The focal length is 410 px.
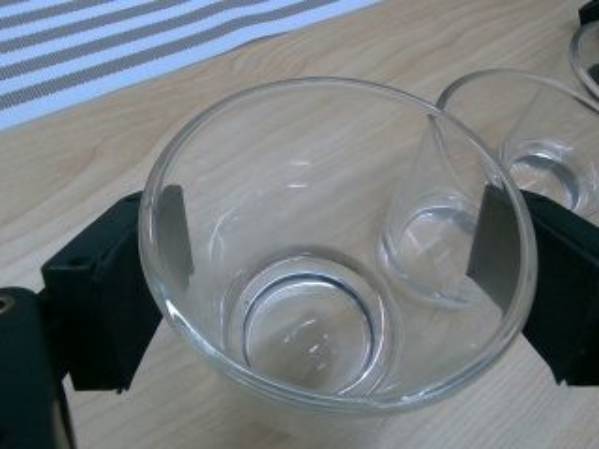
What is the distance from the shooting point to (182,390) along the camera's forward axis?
161 millimetres

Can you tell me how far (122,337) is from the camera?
77 mm

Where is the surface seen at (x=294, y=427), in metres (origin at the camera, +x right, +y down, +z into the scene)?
(-0.002, 0.078, 0.156)

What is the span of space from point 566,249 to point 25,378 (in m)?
0.092

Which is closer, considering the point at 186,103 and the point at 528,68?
the point at 186,103

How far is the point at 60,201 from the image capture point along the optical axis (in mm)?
197

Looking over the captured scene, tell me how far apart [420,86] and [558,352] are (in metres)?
0.226

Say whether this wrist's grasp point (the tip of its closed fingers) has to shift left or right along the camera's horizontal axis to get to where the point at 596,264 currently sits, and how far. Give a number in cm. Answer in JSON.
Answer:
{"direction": "right", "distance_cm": 4.6}

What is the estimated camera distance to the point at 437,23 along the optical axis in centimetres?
31.1

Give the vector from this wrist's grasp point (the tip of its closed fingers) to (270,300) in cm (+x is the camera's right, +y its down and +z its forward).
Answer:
(-1.8, 3.5, 5.7)

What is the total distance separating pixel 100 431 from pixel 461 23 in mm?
350

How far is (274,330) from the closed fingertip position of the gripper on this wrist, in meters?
0.076

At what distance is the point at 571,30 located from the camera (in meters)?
0.329

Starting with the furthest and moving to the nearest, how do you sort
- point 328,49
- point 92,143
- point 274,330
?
point 328,49
point 92,143
point 274,330

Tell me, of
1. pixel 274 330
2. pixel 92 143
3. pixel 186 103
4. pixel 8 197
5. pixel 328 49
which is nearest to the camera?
pixel 274 330

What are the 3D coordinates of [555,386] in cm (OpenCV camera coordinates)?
(11.4, 7.2, 17.7)

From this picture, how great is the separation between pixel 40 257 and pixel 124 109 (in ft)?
0.312

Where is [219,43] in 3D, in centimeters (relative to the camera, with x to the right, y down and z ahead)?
(-5.3, -11.9, 26.9)

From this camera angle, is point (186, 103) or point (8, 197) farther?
point (186, 103)

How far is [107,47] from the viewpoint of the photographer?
255 mm

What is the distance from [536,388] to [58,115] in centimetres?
27.5

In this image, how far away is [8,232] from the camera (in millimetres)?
186

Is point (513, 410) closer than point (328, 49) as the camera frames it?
Yes

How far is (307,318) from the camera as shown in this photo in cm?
16.7

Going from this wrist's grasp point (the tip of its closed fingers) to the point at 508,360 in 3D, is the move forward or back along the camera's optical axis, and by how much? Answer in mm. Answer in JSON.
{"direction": "forward", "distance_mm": 74}

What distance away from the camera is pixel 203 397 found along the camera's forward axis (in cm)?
16.1

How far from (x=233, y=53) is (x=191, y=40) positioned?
0.029 m
